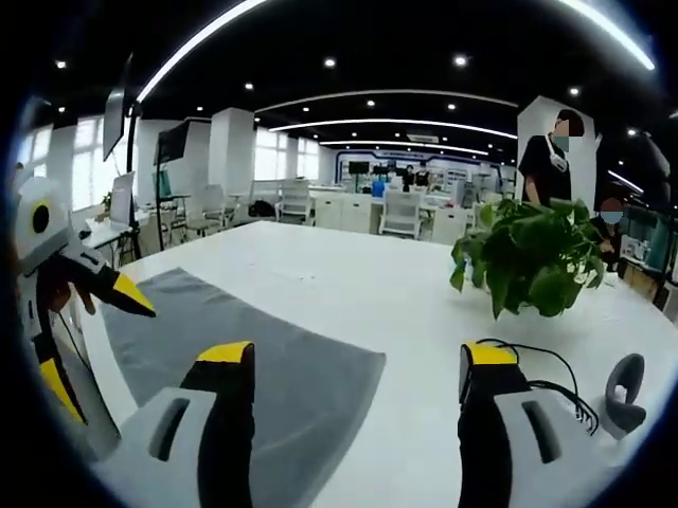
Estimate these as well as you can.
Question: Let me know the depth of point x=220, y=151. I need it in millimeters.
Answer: 3666 mm.

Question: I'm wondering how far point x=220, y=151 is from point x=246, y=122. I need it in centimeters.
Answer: 86.5 cm.

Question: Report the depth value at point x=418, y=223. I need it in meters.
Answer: 2.651 m.

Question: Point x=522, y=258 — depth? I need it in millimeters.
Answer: 320 mm.

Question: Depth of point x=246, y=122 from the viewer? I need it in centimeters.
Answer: 385.4 cm.

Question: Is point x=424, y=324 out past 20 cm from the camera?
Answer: Yes.

